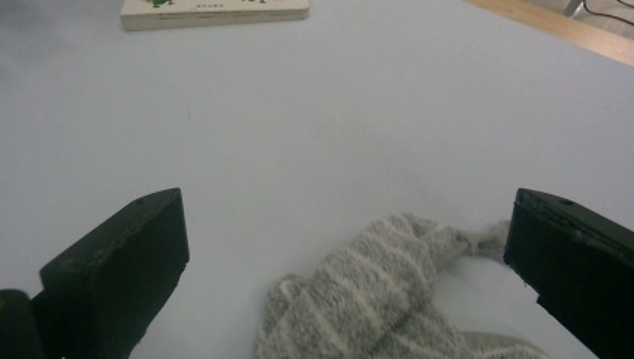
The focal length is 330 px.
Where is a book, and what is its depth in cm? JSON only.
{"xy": [208, 17], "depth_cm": 31.6}
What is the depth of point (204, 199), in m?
0.210
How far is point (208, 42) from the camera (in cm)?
30.3
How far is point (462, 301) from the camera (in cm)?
17.7
